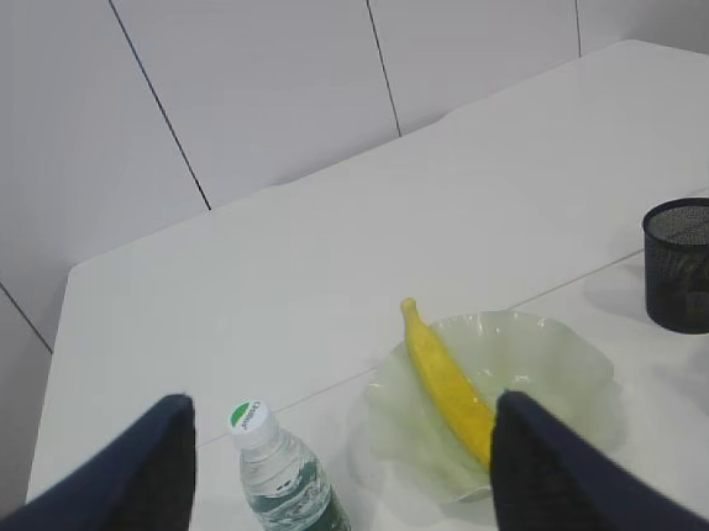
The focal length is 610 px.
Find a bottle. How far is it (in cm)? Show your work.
Location: (289, 494)
Edges: (254, 511), (324, 475)
Size in pixels = sqrt((324 - 254)**2 + (511 - 475)**2) = 79 px
Real size ~ 5.6 cm
Distance from the camera = focal length * real size / size in pixels = 610 * 5.6 / 79 = 43.2 cm
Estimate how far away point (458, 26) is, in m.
1.101
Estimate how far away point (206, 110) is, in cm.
104.9
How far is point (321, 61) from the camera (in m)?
1.062
